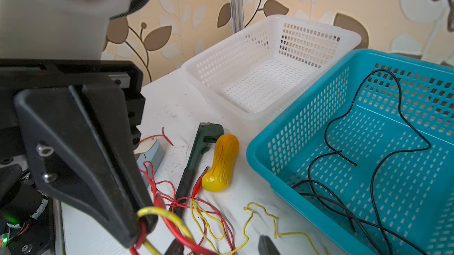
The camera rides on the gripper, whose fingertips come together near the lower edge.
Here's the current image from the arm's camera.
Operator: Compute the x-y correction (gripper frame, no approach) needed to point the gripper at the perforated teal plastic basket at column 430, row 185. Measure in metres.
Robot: Right by 0.337 metres, down by 0.114 metres
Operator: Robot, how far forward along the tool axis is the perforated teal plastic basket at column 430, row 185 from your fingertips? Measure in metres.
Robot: About 0.177 metres
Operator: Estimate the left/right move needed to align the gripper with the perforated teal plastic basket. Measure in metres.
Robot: Right by 0.337 metres
